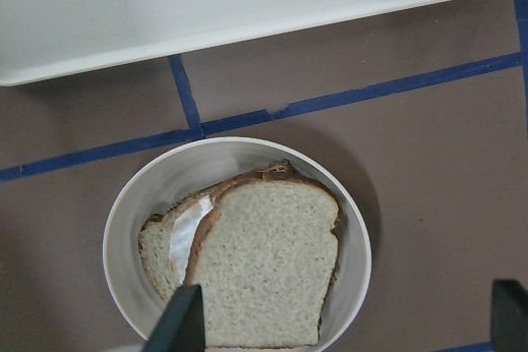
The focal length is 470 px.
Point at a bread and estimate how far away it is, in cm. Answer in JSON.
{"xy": [265, 248], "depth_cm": 34.1}
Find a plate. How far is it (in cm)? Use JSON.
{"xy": [188, 168], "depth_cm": 35.0}
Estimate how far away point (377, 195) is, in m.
0.366
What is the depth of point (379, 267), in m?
0.382
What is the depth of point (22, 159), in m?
0.359
